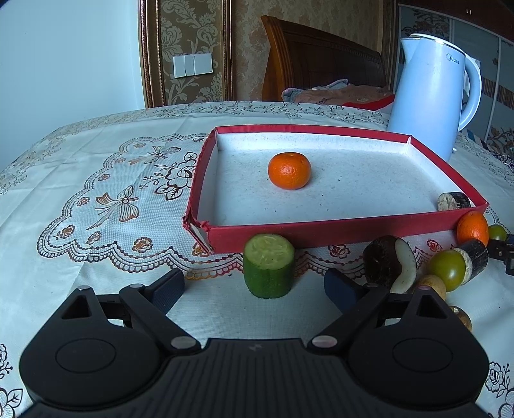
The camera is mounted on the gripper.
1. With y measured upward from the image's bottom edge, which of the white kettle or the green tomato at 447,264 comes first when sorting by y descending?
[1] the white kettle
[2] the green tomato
1
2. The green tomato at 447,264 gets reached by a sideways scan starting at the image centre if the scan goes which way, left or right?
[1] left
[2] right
2
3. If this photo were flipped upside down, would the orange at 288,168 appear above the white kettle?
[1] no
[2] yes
2
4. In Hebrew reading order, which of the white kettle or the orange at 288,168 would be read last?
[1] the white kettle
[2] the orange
2
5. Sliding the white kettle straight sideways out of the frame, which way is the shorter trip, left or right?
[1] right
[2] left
1
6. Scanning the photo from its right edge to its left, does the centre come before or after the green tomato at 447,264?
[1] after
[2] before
1
